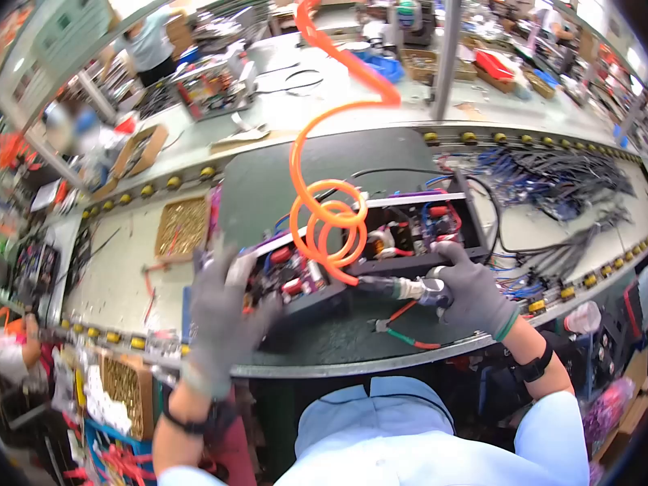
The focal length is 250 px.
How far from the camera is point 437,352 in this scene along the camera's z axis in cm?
41.6

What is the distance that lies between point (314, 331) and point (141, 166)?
87.1 cm

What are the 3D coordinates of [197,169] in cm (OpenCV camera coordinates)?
(-42.8, -25.0, 74.1)

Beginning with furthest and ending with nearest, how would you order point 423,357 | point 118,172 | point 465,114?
point 118,172, point 465,114, point 423,357

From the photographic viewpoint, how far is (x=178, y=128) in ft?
2.73

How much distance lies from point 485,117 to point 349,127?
19.98 inches

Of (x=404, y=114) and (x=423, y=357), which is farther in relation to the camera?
(x=404, y=114)

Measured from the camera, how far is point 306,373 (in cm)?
43.9

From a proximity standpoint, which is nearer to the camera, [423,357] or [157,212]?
[423,357]

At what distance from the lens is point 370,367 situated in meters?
0.43

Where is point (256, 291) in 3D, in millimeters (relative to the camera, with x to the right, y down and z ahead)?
(-113, 83, 403)

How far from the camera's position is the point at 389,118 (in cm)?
70.5

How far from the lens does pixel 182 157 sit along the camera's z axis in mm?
748

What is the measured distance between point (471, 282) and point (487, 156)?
59.2 cm

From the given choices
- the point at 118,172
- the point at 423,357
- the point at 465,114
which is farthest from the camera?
the point at 118,172

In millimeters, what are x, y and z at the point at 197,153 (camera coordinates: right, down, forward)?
(-433, -307, 737)

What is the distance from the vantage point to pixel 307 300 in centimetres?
34.6

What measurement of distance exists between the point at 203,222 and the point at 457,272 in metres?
0.67

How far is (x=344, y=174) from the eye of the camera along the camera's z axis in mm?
616

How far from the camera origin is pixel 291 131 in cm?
71.2

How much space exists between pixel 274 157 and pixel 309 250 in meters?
0.47

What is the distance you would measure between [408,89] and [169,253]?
98.3 centimetres
